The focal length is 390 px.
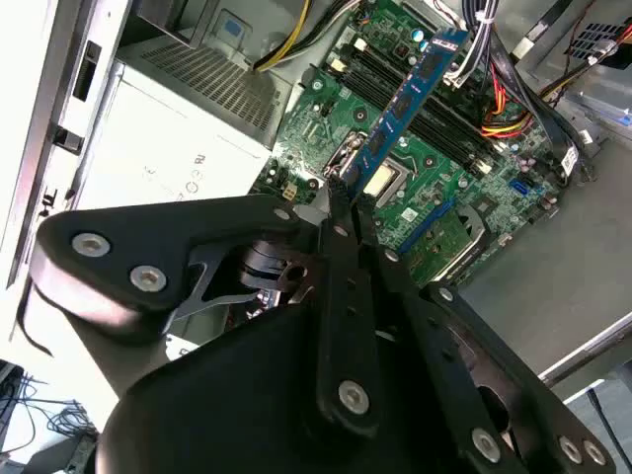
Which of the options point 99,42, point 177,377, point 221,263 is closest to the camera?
point 177,377

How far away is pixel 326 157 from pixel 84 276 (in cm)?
29.3

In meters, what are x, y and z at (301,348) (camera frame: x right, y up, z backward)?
(-0.003, -0.023, -0.079)

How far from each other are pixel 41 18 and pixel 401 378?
7.13 inches

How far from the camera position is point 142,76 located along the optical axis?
0.177 meters

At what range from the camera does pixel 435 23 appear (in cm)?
28.6

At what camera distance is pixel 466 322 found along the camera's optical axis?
0.346 ft

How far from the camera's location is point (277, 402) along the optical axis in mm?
65

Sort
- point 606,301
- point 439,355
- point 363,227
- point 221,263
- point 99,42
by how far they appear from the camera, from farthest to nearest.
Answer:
point 606,301 → point 99,42 → point 363,227 → point 221,263 → point 439,355

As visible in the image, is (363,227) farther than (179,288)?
Yes

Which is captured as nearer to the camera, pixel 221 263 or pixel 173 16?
pixel 221 263

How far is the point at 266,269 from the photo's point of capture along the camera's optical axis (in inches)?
4.43

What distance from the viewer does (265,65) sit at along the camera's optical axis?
29.1cm

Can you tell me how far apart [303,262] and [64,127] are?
0.474 feet

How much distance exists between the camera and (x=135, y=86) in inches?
7.07

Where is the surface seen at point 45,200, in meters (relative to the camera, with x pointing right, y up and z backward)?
(-0.140, 0.018, -0.203)

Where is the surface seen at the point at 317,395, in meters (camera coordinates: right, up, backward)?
(0.001, -0.025, -0.062)

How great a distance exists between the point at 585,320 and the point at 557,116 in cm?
14.6

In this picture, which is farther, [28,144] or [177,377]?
[28,144]

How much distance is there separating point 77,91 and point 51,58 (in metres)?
0.016

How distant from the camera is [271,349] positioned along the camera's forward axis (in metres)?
0.075

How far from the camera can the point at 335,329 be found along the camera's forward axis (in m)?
0.077

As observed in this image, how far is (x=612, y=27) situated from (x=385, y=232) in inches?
8.86
